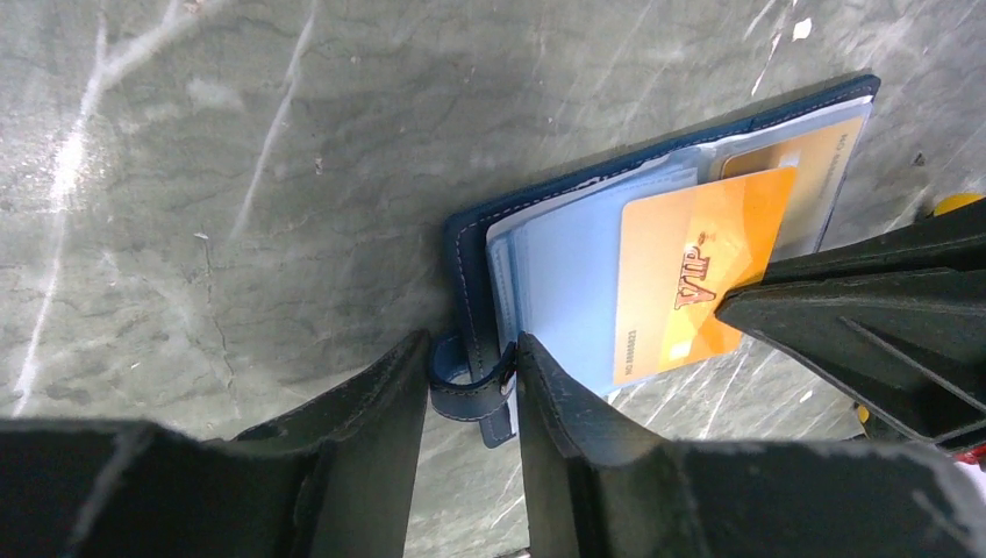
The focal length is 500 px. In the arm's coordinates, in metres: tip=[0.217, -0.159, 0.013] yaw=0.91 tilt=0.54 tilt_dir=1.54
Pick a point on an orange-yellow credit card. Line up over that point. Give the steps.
Orange-yellow credit card: pixel (700, 231)
Going straight down, the gripper lands at: (471, 340)
Gap right in the picture ≈ 0.075 m
Gap up in the picture ≈ 0.024 m
Picture right, in the arm's axes = (cos(yaw), sin(yaw)) = (cos(0.91), sin(0.91)) = (0.614, 0.790)
Picture up, in the arm's axes = (-sin(yaw), cos(yaw)) = (-0.790, 0.614)
Move = gap right × picture right + gap up × picture up = 0.075 × (0.614, 0.790) + 0.024 × (-0.790, 0.614) = (0.027, 0.074) m
New position = tip + move = (0.217, -0.159) + (0.027, 0.074) = (0.244, -0.085) m
Distance to move = √(0.027² + 0.074²) = 0.079 m
Lined up before the move (within 0.02 m)? 0.079 ≥ 0.02, so no
